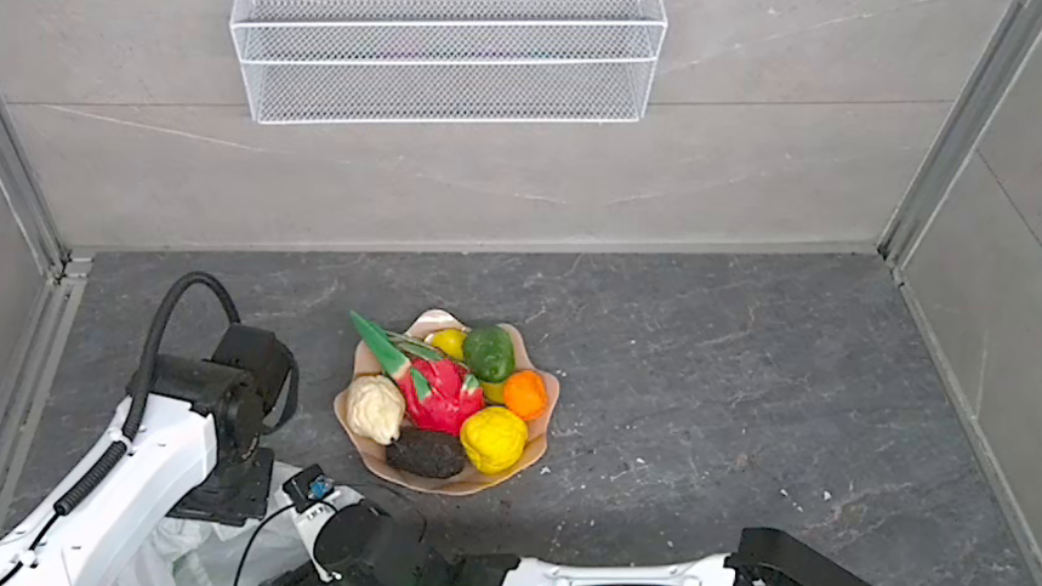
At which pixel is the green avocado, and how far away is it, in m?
(490, 346), 0.988 m
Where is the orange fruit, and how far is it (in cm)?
(527, 391), 97.1 cm
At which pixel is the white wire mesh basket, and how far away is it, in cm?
(308, 56), 95.2 cm
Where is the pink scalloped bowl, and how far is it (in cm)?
(440, 319), 106.7 cm
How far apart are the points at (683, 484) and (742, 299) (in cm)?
31.0
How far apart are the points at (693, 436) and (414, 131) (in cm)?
50.6
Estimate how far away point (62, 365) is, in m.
1.111
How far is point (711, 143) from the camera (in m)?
1.130
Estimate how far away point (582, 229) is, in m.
1.250
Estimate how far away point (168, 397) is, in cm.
60.3
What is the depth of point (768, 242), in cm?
125.6
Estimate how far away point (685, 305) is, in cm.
118.1
